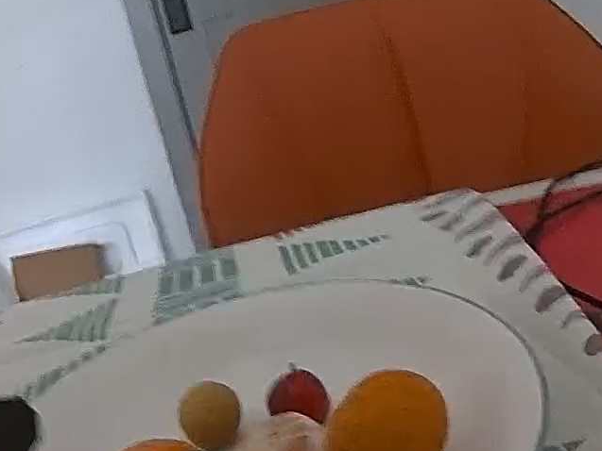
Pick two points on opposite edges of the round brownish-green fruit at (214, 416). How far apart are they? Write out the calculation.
Actual size ~ 2.4 cm
Endpoints: (179, 416), (240, 416)
Apparent size = 240 - 179 = 61 px
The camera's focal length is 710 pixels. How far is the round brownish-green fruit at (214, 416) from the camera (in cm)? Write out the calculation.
Depth = focal length * actual size / apparent size = 710 * 2.4 / 61 = 27.9 cm
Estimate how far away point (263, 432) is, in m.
0.25
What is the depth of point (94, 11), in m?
1.49
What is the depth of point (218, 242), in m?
0.67
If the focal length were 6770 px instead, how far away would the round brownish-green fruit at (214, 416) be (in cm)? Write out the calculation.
Depth = focal length * actual size / apparent size = 6770 * 2.4 / 61 = 266.4 cm
